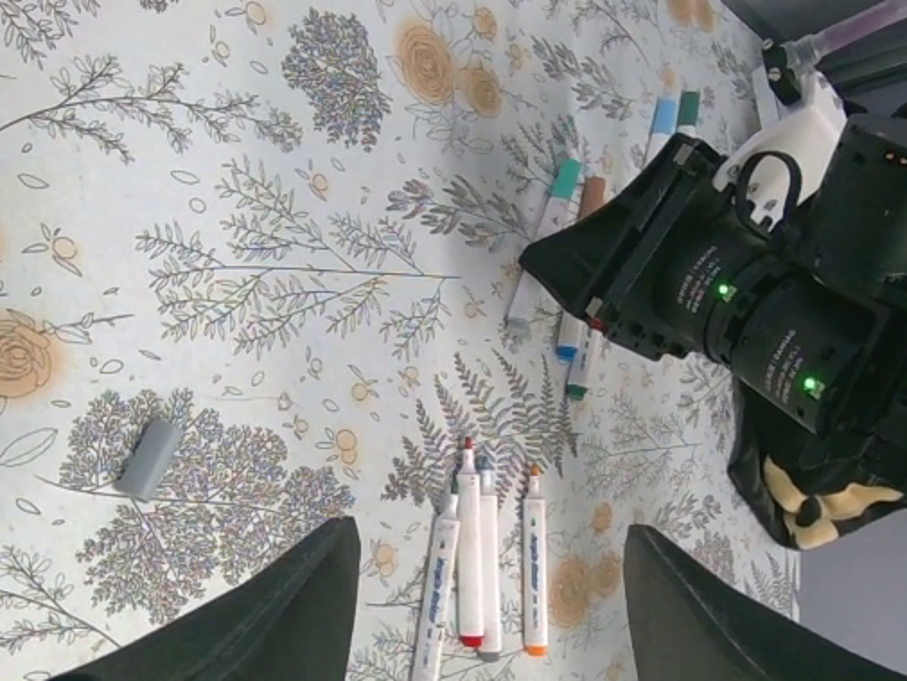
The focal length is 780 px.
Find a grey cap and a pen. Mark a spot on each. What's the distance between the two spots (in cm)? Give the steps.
Grey cap: at (146, 468), depth ≈ 28.8 cm
Pen: at (448, 525), depth ≈ 39.7 cm
Difference across the image ≈ 11.0 cm
Depth difference = 39.7 - 28.8 = 10.9 cm
Distance = √(difference across the image² + depth difference²) = √(11.0² + 10.9²) = 15.5 cm
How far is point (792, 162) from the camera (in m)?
0.346
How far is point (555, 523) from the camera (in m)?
0.476
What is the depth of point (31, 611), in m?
0.264
